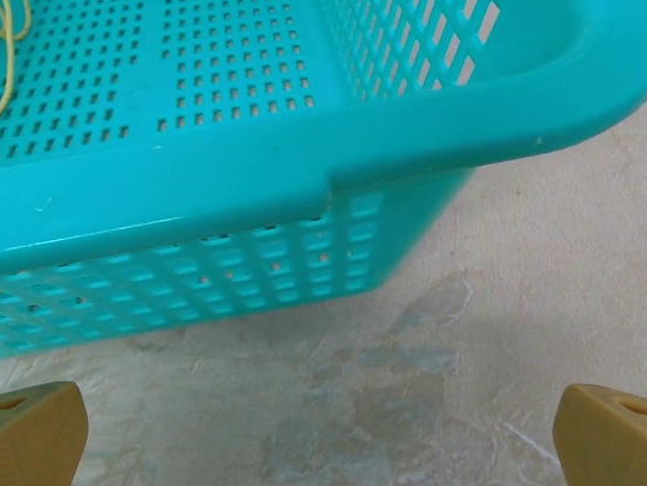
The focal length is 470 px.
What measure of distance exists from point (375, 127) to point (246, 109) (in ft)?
0.578

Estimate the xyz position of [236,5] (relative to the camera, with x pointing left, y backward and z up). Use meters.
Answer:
(0.053, -0.284, 0.146)

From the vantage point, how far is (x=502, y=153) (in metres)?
0.064

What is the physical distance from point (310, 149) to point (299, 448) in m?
0.108

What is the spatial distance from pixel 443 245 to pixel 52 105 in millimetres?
208

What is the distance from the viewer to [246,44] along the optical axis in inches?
10.35

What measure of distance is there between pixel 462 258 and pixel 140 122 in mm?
164

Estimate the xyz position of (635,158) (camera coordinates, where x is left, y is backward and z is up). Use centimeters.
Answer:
(-13.2, -19.8, 3.6)

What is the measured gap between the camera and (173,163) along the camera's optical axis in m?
0.061

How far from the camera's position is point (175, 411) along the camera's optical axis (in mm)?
148

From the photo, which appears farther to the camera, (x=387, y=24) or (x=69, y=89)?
(x=69, y=89)

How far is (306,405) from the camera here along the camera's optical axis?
0.147 metres

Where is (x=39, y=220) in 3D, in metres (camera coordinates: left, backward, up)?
(0.036, -0.059, 0.003)

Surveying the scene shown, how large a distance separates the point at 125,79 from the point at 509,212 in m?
0.206

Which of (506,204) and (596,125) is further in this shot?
(506,204)

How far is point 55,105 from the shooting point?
0.238 meters

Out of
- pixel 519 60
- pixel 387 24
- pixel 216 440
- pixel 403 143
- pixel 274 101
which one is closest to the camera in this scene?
pixel 403 143

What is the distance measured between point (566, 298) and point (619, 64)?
0.113m

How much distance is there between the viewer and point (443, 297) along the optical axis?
0.544 feet

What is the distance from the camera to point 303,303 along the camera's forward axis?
16.0 centimetres

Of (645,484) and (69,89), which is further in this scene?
(69,89)

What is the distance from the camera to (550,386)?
14.6cm

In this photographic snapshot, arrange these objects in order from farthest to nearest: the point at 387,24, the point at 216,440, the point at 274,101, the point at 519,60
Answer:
the point at 274,101 > the point at 387,24 > the point at 216,440 > the point at 519,60
